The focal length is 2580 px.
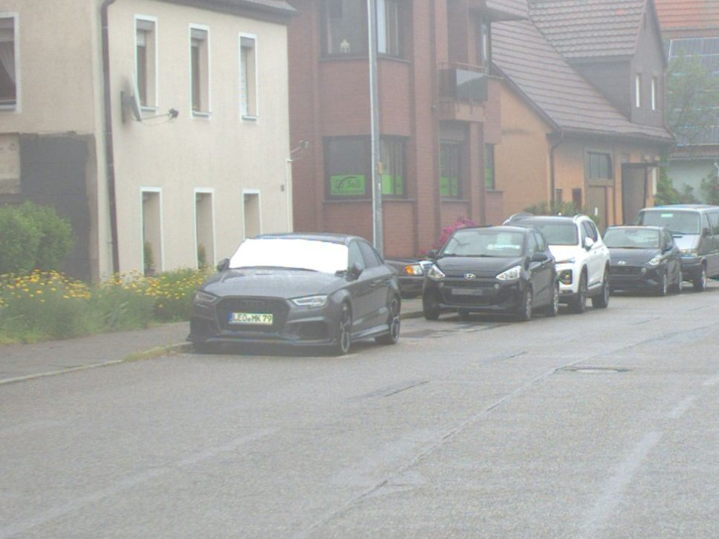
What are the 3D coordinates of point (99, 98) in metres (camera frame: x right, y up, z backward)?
(-4.04, 2.65, -40.41)

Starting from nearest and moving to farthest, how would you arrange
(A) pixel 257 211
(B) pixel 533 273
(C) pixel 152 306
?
1. (C) pixel 152 306
2. (B) pixel 533 273
3. (A) pixel 257 211

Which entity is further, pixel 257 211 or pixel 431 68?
pixel 431 68

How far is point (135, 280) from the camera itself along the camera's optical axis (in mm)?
34889

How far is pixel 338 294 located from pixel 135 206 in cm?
1167

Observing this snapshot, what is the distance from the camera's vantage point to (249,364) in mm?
28655

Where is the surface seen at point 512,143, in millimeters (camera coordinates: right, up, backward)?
(3715, 3054, -62796)

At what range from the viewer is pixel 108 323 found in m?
33.1

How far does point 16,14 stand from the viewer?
40815mm

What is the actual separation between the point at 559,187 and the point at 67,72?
29208mm

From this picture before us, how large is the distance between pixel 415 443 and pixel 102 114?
2260 centimetres

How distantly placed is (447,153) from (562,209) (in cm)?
1117

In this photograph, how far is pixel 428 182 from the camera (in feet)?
186

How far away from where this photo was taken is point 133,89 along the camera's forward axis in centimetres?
4088

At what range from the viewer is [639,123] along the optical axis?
76.0m

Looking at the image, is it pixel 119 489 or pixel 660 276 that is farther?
pixel 660 276

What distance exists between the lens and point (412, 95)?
5521 centimetres

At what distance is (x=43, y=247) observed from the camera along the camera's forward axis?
3433cm

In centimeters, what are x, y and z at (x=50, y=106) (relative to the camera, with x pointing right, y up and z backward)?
(-484, 254, -4068)

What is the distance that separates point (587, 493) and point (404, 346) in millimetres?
17496

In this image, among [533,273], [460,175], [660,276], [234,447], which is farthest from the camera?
[460,175]

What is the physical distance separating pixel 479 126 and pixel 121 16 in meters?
20.6

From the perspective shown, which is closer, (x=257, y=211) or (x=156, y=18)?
(x=156, y=18)
